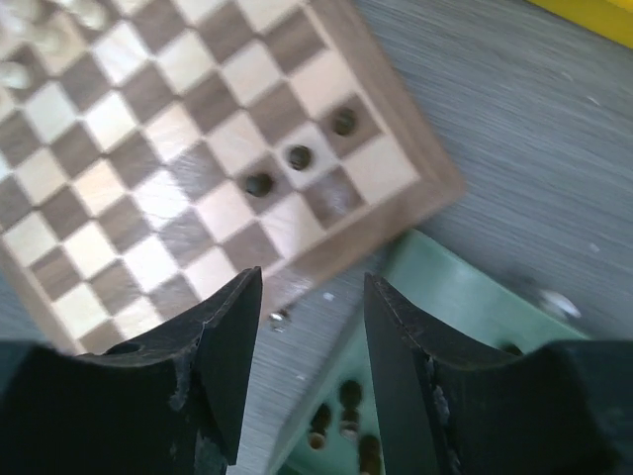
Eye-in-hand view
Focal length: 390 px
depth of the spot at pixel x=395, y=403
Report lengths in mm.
The camera is 92 millimeters from the spot at pixel x=395, y=403.

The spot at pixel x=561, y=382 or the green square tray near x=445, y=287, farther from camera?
The green square tray near x=445, y=287, by depth.

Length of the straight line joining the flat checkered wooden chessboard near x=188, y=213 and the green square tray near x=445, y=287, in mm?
Looks like 172 millimeters.

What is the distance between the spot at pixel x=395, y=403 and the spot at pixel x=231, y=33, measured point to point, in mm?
~220 millimeters

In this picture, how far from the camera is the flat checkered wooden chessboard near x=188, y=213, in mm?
Depth: 243 millimeters.

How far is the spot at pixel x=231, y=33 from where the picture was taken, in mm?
It's about 227 millimeters away.

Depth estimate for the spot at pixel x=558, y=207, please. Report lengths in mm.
Around 242 millimeters.

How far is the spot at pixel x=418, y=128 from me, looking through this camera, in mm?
Looks like 222 millimeters.

